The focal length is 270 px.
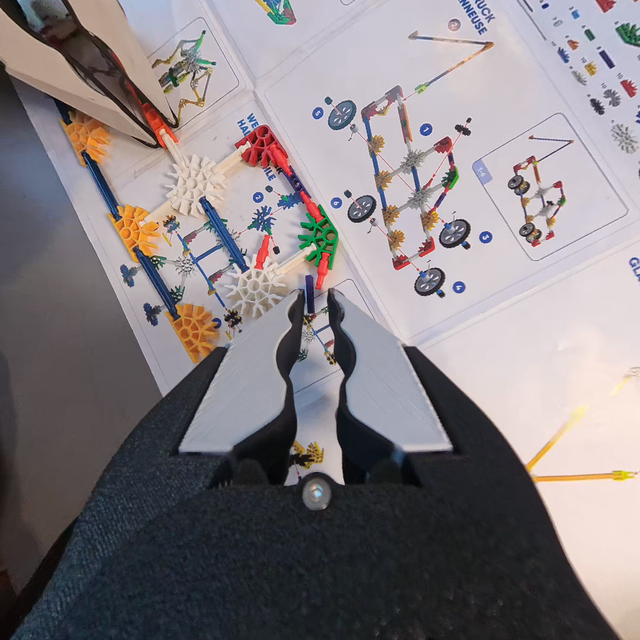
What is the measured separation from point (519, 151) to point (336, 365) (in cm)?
15.7

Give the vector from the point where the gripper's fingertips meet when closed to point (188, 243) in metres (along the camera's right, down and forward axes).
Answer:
(-0.085, -0.035, 0.021)

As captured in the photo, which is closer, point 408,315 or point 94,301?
point 408,315

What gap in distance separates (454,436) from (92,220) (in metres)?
0.24

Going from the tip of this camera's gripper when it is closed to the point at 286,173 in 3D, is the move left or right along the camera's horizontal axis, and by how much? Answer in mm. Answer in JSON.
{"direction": "left", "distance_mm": 20}

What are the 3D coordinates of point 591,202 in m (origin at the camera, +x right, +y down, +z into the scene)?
(0.145, -0.063, 0.143)

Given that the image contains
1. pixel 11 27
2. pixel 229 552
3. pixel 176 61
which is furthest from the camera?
pixel 176 61

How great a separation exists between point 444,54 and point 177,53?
0.17 metres

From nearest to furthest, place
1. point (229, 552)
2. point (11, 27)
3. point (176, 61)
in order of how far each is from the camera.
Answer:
point (229, 552) → point (11, 27) → point (176, 61)

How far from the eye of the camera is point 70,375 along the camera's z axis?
181mm

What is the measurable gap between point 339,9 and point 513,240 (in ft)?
0.57

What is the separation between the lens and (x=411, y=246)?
0.511 ft

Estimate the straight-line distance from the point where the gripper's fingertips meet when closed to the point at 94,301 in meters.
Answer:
0.15

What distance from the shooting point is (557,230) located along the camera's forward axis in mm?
146

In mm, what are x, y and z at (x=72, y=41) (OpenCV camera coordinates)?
(-170, -191, 184)

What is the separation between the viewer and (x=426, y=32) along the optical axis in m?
0.15

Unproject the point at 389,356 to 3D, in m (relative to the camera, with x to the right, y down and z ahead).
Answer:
(0.024, 0.012, 0.091)

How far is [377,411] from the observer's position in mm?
72

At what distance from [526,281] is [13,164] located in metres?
0.34

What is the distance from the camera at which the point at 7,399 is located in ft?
0.61

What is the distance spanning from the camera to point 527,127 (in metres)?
0.15

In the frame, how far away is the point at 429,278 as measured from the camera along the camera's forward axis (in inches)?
6.08

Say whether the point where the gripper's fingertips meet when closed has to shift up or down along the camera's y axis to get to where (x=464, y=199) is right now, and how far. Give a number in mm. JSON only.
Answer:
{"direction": "up", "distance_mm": 54}

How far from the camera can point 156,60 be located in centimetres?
17.7
